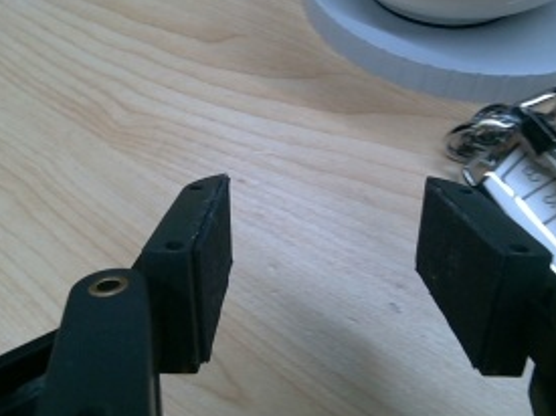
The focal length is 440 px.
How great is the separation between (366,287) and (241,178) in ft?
0.204

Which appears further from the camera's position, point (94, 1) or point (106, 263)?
point (94, 1)

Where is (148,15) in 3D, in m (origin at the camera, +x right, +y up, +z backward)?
(-0.067, 0.100, -0.226)

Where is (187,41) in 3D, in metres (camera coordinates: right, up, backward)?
(-0.044, 0.082, -0.213)

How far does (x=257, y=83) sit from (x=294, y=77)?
0.054ft

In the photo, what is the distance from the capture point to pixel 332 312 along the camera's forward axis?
0.461 feet

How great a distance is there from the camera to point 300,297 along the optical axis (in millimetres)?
143

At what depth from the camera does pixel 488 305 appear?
0.075 m

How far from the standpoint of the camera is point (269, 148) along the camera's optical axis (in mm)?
176

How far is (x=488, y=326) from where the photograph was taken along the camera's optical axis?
0.248 feet

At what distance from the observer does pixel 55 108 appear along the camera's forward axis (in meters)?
0.195

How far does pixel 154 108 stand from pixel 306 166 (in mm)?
73

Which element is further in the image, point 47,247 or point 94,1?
point 94,1

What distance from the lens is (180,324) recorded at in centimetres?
7.6

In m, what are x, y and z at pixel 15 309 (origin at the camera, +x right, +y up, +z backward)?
(-0.086, -0.034, -0.148)

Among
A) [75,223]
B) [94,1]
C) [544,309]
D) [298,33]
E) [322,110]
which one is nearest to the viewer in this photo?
[544,309]

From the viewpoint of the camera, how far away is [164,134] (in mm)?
183

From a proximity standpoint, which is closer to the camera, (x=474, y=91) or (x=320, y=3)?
(x=474, y=91)

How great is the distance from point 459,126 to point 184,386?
0.433ft

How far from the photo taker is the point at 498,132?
15.1 centimetres

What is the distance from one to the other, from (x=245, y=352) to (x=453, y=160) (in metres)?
0.105

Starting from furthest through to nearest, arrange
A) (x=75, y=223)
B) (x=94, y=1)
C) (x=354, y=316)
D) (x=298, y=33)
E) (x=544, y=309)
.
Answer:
(x=94, y=1) → (x=298, y=33) → (x=75, y=223) → (x=354, y=316) → (x=544, y=309)
